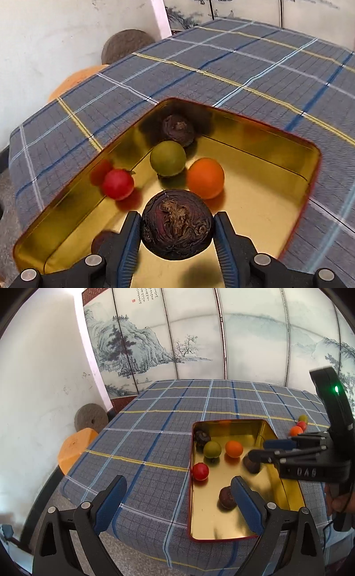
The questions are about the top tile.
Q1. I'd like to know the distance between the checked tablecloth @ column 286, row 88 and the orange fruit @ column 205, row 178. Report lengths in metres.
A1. 0.218m

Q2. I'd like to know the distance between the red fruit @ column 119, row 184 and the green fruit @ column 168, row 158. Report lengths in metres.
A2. 0.053m

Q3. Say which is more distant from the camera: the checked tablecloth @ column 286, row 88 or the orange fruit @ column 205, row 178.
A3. the checked tablecloth

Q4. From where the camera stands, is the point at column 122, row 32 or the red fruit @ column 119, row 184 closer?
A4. the red fruit @ column 119, row 184

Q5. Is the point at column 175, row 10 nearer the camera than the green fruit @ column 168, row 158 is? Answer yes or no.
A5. no

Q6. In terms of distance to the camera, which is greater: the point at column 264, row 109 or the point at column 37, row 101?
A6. the point at column 37, row 101

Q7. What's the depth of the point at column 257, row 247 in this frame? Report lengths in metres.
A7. 0.161m

